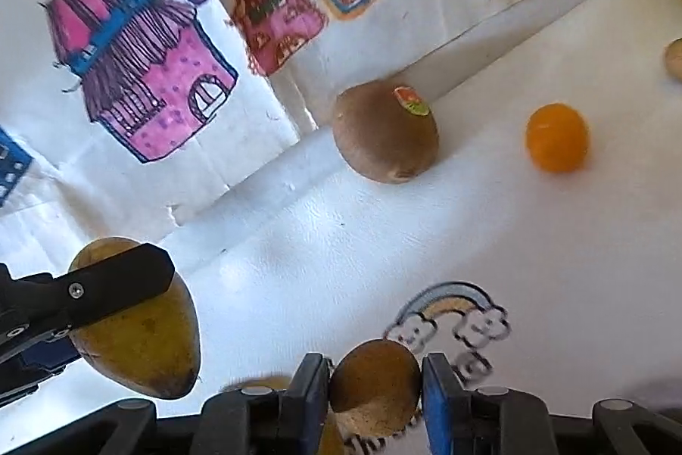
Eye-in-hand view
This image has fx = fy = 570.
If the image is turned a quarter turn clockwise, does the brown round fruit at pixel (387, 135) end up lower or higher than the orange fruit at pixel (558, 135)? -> higher
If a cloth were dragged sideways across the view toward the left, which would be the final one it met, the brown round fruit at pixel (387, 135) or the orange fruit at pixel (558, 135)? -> the brown round fruit
